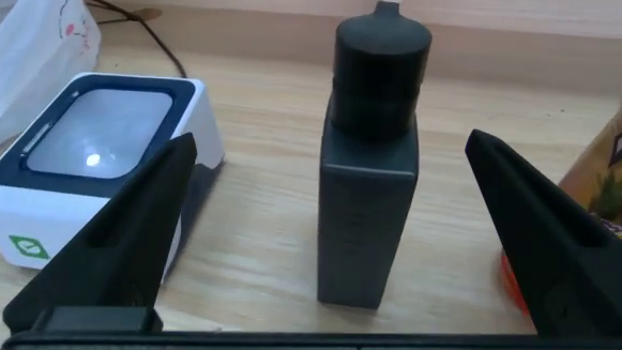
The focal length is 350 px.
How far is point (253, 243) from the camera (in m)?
0.225
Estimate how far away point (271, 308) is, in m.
0.195
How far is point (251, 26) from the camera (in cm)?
46.6
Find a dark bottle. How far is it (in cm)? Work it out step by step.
Position in the image: (372, 179)
Endpoints: (321, 149), (417, 159)
Size in pixels = sqrt((417 - 321)**2 + (159 - 149)**2) = 97 px
Actual size ~ 3.4 cm
Depth = focal length * actual size / size in pixels = 350 * 3.4 / 97 = 12.3 cm
